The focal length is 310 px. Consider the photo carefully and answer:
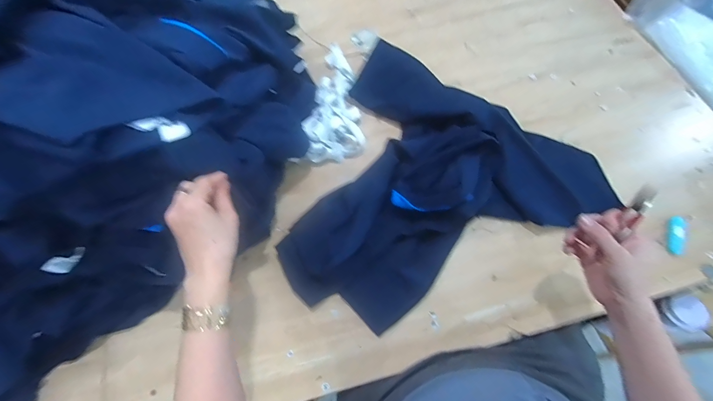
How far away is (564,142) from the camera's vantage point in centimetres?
59.0

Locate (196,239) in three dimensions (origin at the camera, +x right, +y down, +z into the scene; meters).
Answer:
(-0.177, 0.043, 0.346)

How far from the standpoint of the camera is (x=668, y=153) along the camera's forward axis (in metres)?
0.577

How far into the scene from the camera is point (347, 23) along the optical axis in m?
0.760

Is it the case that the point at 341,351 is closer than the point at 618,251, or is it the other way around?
the point at 618,251

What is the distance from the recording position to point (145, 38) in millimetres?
405

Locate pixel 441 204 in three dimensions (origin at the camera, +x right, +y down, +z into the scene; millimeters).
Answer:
(143, 7, 528)

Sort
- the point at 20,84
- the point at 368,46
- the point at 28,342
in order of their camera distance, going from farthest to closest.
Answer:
the point at 368,46 > the point at 28,342 > the point at 20,84

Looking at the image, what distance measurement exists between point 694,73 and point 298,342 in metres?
0.913

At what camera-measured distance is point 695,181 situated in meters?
0.556

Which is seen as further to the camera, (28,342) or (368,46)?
(368,46)

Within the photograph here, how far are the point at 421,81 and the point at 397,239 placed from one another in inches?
12.80

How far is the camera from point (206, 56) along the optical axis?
17.30 inches

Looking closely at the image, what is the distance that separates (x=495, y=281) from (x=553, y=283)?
94 mm

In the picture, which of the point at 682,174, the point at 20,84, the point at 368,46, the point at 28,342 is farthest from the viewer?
the point at 368,46

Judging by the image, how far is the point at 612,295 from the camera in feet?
1.212

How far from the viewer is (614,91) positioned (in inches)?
25.09

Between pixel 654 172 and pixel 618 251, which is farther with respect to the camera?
pixel 654 172

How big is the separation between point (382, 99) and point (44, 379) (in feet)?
2.506

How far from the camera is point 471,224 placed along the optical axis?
0.563m

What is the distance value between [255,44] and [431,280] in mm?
492

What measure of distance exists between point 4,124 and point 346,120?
0.472m

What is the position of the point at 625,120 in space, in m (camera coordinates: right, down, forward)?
(0.526, -0.156, 0.614)
